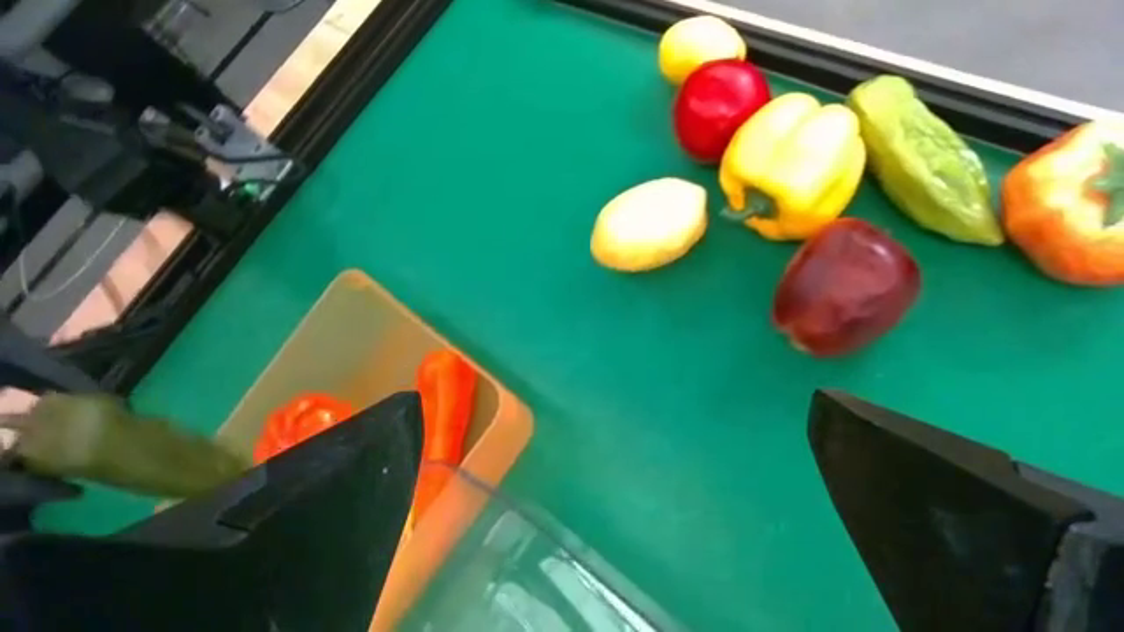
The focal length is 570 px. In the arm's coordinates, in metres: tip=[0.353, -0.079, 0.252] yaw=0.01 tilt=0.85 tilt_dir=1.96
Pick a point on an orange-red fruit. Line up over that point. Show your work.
Orange-red fruit: pixel (1072, 209)
Where the gripper would land: (768, 517)
Error right in the image ≈ 0.165 m
Error up in the image ≈ 0.133 m
Image right, in the arm's axes = (cos(yaw), sin(yaw)) = (cos(0.01), sin(0.01)) = (1.000, 0.010)
Image up, in the arm's axes = (-sin(yaw), cos(yaw)) = (-0.010, 1.000)
Move = error right · image right + error up · image up = 0.165 · (1.000, 0.010) + 0.133 · (-0.010, 1.000) = (0.164, 0.135) m
Target = tip + move = (0.353, -0.079) + (0.164, 0.135) = (0.517, 0.056) m
Length of the move = √(0.164² + 0.135²) = 0.212 m
Lined up before moving (within 0.02 m)? 0.212 ≥ 0.02, so no
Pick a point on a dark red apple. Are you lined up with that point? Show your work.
Dark red apple: pixel (849, 287)
Where the gripper would land: (768, 517)
Error right in the image ≈ 0.061 m
Error up in the image ≈ 0.109 m
Image right, in the arm's axes = (cos(yaw), sin(yaw)) = (cos(0.01), sin(0.01)) = (1.000, 0.010)
Image up, in the arm's axes = (-sin(yaw), cos(yaw)) = (-0.010, 1.000)
Move = error right · image right + error up · image up = 0.061 · (1.000, 0.010) + 0.109 · (-0.010, 1.000) = (0.060, 0.110) m
Target = tip + move = (0.353, -0.079) + (0.060, 0.110) = (0.413, 0.031) m
Length of the move = √(0.060² + 0.110²) = 0.125 m
Lined up (within 0.02 m)? 0.125 ≥ 0.02, so no
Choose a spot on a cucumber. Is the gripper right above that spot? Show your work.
Cucumber: pixel (108, 446)
Where the gripper would land: (768, 517)
Error right in the image ≈ -0.226 m
Error up in the image ≈ 0.016 m
Image right, in the arm's axes = (cos(yaw), sin(yaw)) = (cos(0.01), sin(0.01)) = (1.000, 0.010)
Image up, in the arm's axes = (-sin(yaw), cos(yaw)) = (-0.010, 1.000)
Move = error right · image right + error up · image up = -0.226 · (1.000, 0.010) + 0.016 · (-0.010, 1.000) = (-0.226, 0.014) m
Target = tip + move = (0.353, -0.079) + (-0.226, 0.014) = (0.127, -0.065) m
Length of the move = √((-0.226)² + 0.014²) = 0.226 m
Lined up (within 0.02 m)? 0.226 ≥ 0.02, so no
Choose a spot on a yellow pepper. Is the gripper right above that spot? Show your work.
Yellow pepper: pixel (799, 162)
Where the gripper would land: (768, 517)
Error right in the image ≈ 0.048 m
Error up in the image ≈ 0.187 m
Image right, in the arm's axes = (cos(yaw), sin(yaw)) = (cos(0.01), sin(0.01)) = (1.000, 0.010)
Image up, in the arm's axes = (-sin(yaw), cos(yaw)) = (-0.010, 1.000)
Move = error right · image right + error up · image up = 0.048 · (1.000, 0.010) + 0.187 · (-0.010, 1.000) = (0.046, 0.187) m
Target = tip + move = (0.353, -0.079) + (0.046, 0.187) = (0.399, 0.108) m
Length of the move = √(0.046² + 0.187²) = 0.193 m
Lined up (within 0.02 m)? 0.193 ≥ 0.02, so no
